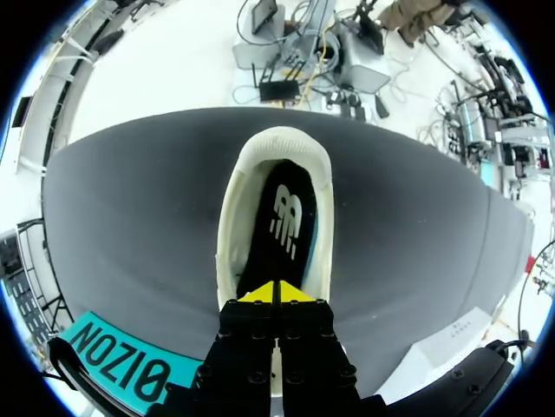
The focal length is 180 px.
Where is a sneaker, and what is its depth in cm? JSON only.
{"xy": [276, 217], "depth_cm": 15.0}
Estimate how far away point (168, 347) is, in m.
0.222
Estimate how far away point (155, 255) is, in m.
0.199
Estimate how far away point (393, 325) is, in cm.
23.1
